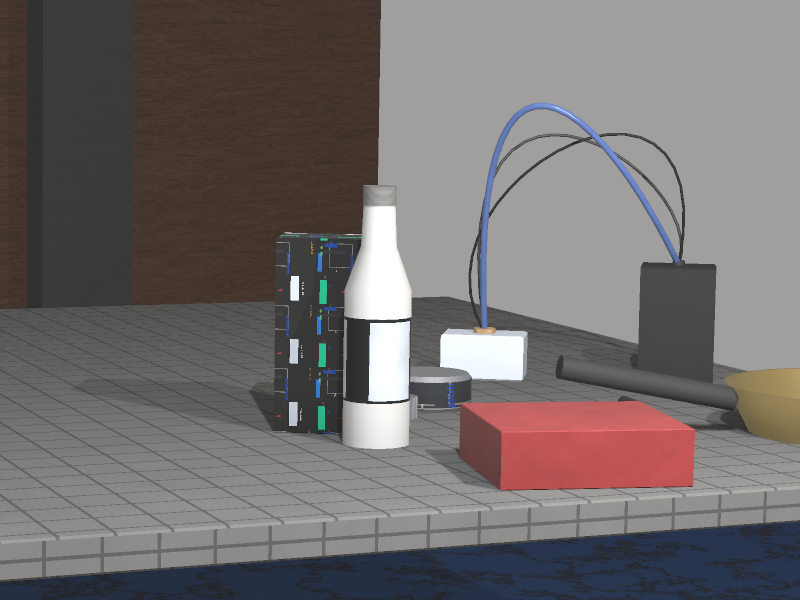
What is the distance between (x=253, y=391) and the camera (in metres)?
2.42

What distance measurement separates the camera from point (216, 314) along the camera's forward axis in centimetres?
310.3

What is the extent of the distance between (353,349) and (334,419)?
3.93 inches

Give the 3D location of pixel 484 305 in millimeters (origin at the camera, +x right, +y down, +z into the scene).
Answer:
(91, 6, 2541)

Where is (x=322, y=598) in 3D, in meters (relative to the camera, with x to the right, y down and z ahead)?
(-0.147, 0.567, 4.493)

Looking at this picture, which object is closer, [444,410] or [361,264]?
[361,264]

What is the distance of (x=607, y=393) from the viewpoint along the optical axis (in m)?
2.46

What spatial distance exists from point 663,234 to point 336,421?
0.50 metres

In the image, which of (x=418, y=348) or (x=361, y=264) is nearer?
(x=361, y=264)

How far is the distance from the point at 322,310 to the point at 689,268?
508 mm

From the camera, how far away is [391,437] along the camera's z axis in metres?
2.10

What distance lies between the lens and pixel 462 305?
128.48 inches

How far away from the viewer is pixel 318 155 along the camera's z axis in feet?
22.50

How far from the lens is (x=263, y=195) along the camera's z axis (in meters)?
6.57

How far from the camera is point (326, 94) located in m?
6.88

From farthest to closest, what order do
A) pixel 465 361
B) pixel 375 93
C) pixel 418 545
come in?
pixel 375 93
pixel 465 361
pixel 418 545

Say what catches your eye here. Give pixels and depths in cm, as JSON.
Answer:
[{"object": "box", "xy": [576, 445], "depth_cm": 191.4}]

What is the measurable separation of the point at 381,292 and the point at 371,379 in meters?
0.08
